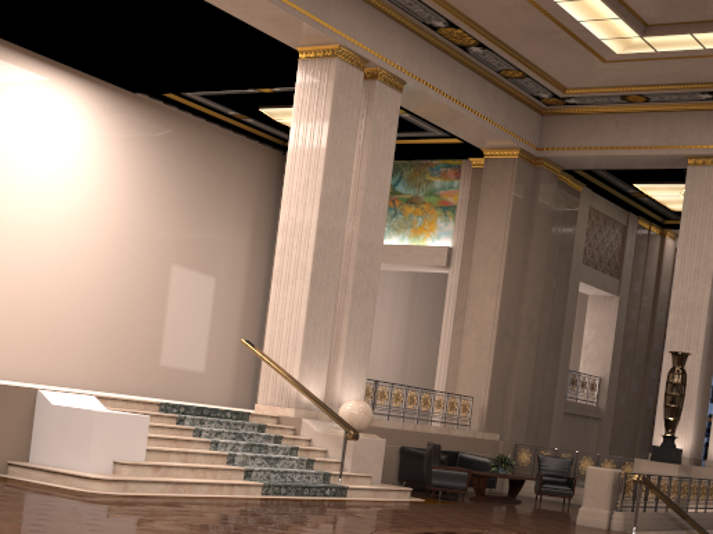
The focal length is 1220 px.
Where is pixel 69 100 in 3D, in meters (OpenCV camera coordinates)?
(-4.83, -2.76, 21.56)

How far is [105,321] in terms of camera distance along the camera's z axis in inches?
876

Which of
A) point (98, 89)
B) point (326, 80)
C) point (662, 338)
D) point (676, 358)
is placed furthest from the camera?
point (662, 338)

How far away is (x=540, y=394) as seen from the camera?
78.7 ft

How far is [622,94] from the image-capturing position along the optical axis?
21717mm

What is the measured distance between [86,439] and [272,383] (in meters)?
5.16

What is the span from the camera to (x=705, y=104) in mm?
21489

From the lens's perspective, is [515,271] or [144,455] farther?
[515,271]

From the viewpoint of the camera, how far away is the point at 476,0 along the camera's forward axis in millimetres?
18430

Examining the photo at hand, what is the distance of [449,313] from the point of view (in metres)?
24.0

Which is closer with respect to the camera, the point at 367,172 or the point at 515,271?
the point at 367,172

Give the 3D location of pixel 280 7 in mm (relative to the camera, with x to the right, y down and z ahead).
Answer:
(-992, -3396, 16963)

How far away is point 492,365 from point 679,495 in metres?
5.49

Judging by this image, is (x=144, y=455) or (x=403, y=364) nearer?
(x=144, y=455)

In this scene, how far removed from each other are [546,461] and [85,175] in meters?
9.42

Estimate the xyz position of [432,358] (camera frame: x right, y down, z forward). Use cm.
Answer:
(197, 237, 3146)

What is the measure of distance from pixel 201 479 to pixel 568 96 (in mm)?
11388

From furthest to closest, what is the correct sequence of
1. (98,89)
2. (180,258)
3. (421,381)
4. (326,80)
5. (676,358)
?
1. (421,381)
2. (180,258)
3. (98,89)
4. (676,358)
5. (326,80)

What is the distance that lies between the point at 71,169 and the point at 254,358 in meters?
6.01

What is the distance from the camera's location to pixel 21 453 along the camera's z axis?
13.4 metres

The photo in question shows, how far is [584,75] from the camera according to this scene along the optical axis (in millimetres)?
21205

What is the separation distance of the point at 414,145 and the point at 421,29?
4.54 metres

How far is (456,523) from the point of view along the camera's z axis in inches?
542
